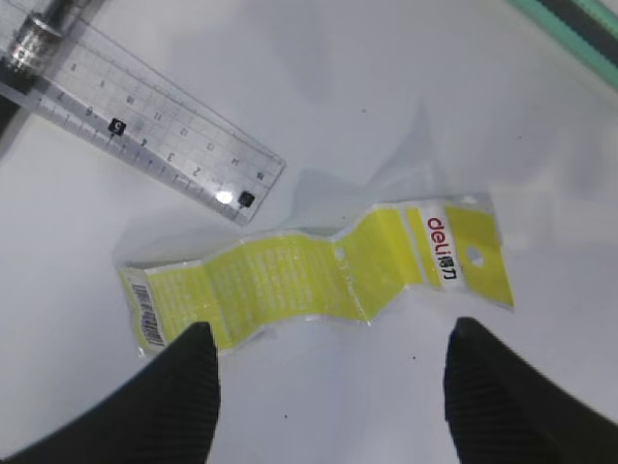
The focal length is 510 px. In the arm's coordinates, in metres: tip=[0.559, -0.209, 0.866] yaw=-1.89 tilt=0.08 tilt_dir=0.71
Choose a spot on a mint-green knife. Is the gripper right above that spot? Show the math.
Mint-green knife: at (605, 53)
Where the gripper would land: (336, 242)
Gap right in the image ≈ 0.085 m
Gap up in the image ≈ 0.061 m
Image right, in the arm's axes = (cos(yaw), sin(yaw)) = (cos(-1.89), sin(-1.89)) = (-0.314, -0.949)
Image up, in the arm's axes = (-sin(yaw), cos(yaw)) = (0.949, -0.314)
Move = gap right × image right + gap up × image up = 0.085 × (-0.314, -0.949) + 0.061 × (0.949, -0.314) = (0.031, -0.100) m
New position = tip + move = (0.559, -0.209) + (0.031, -0.100) = (0.590, -0.309) m
Length of the move = √(0.031² + (-0.100)²) = 0.105 m
Lined up (within 0.02 m)? 0.105 ≥ 0.02, so no
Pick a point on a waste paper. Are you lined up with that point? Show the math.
Waste paper: at (321, 273)
Where the gripper would land: (336, 242)
Gap right in the image ≈ -0.006 m
Gap up in the image ≈ -0.015 m
Image right, in the arm's axes = (cos(yaw), sin(yaw)) = (cos(-1.89), sin(-1.89)) = (-0.314, -0.949)
Image up, in the arm's axes = (-sin(yaw), cos(yaw)) = (0.949, -0.314)
Move = gap right × image right + gap up × image up = -0.006 × (-0.314, -0.949) + (-0.015) × (0.949, -0.314) = (-0.012, 0.010) m
New position = tip + move = (0.559, -0.209) + (-0.012, 0.010) = (0.547, -0.199) m
Length of the move = √((-0.012)² + 0.010²) = 0.016 m
Lined up (within 0.02 m)? 0.016 < 0.02, so yes
